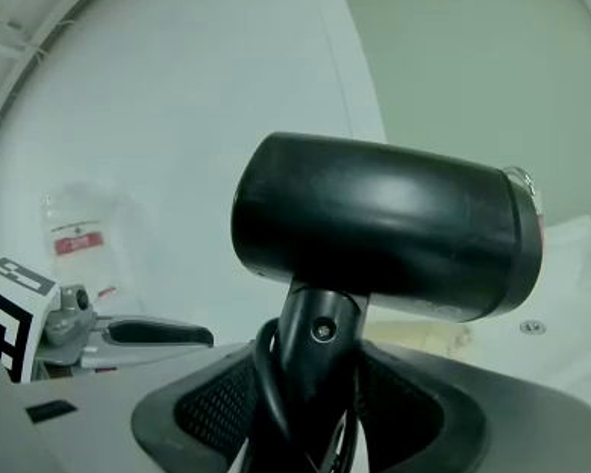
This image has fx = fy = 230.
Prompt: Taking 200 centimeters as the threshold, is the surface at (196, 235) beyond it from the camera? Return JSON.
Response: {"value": false}

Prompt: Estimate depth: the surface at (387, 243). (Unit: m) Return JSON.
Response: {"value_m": 0.078}

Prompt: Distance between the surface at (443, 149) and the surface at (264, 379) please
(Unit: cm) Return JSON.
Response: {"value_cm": 84.1}

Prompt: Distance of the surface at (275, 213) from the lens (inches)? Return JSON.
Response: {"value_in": 3.5}

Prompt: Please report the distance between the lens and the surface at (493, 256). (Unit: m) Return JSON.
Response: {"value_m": 0.066}

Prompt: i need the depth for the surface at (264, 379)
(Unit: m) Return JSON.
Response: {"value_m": 0.085}

